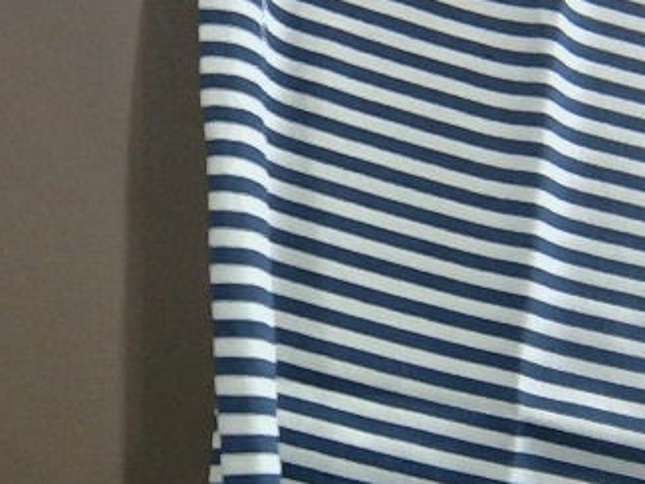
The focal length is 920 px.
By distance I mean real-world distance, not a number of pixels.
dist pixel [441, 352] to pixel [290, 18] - 7.4 centimetres
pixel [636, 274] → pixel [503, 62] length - 5.2 centimetres
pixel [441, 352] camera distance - 18.7 centimetres
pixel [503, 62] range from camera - 20.1 centimetres
